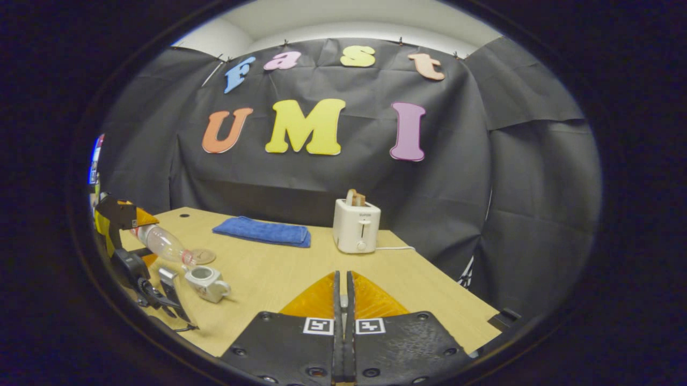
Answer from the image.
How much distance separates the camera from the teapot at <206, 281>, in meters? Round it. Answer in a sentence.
The teapot at <206, 281> sits 0.19 metres from the camera.
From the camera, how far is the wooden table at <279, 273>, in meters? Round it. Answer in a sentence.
In camera coordinates, the wooden table at <279, 273> has a depth of 0.38 metres.
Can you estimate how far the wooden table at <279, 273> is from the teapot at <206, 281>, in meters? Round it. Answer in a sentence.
As the crow flies, the teapot at <206, 281> to the wooden table at <279, 273> is 0.20 metres.
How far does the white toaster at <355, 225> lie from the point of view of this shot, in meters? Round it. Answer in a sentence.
From the lens, the white toaster at <355, 225> is about 0.53 metres away.
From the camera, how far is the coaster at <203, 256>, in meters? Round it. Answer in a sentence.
The depth of the coaster at <203, 256> is 0.35 metres.
